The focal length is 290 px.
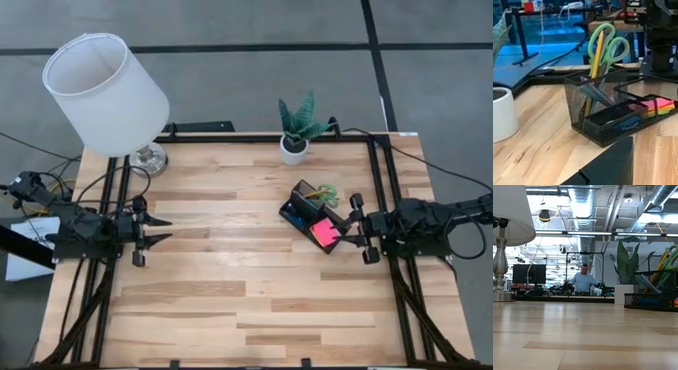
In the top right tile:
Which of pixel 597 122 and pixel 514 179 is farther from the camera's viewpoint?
pixel 597 122

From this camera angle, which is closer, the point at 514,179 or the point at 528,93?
the point at 514,179

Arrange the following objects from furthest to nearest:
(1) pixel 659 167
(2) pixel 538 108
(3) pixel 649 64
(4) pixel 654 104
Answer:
(3) pixel 649 64, (2) pixel 538 108, (4) pixel 654 104, (1) pixel 659 167

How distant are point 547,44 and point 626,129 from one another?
3.753m

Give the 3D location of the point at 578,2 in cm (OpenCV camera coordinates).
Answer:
(-7.3, -114.4, 378.5)

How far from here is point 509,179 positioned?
1.394ft

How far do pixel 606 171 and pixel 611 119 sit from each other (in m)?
0.420

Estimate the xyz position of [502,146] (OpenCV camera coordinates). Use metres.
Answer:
(-0.137, 0.091, 0.524)

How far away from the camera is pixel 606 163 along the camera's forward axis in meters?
0.081

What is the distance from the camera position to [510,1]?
166.15 inches

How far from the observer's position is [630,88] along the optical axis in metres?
0.705

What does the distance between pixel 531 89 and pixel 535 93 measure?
4.1 cm

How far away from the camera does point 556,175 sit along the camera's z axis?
16.40 inches

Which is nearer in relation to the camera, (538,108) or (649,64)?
(538,108)

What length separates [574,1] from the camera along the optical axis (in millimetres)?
3825

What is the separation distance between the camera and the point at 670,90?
25.91 inches

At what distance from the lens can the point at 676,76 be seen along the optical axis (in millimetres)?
710

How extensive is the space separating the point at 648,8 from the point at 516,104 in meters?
0.371

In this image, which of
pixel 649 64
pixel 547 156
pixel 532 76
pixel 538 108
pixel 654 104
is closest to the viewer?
pixel 547 156

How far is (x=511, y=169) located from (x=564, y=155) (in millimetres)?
79

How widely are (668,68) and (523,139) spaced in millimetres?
393

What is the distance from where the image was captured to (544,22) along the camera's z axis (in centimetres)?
406.5

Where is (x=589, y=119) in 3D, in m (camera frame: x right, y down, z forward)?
(0.008, 0.045, 0.495)
